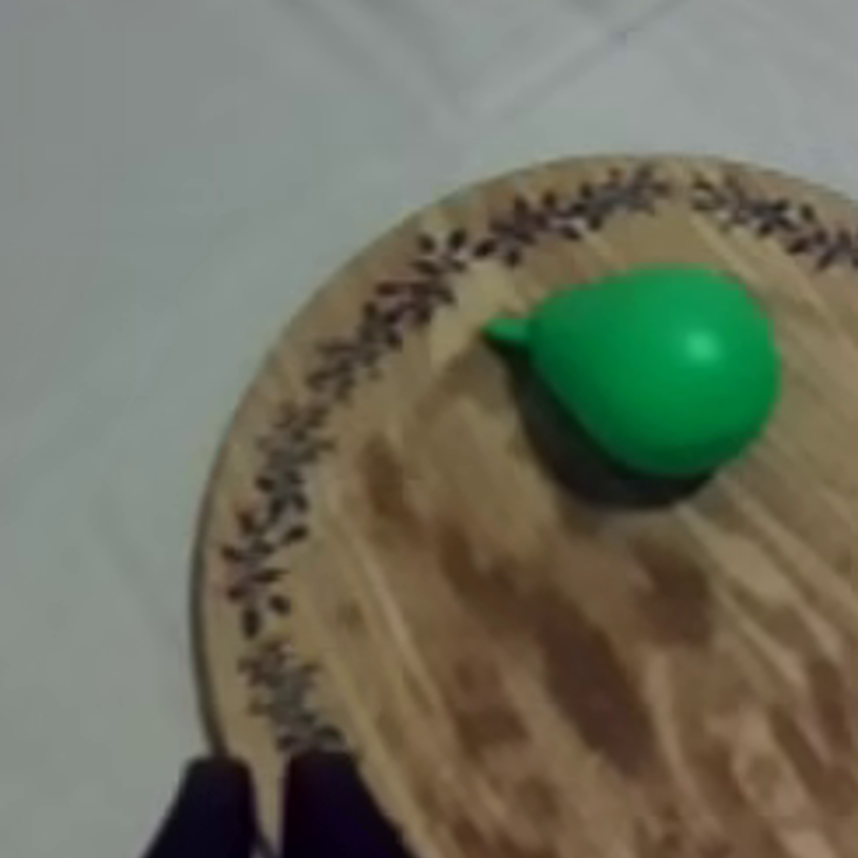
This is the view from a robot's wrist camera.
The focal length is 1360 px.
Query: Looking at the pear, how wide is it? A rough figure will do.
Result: I'd say 7cm.
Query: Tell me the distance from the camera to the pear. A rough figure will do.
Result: 40cm or so.
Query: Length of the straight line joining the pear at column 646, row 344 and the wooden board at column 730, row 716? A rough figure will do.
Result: That's roughly 12cm.
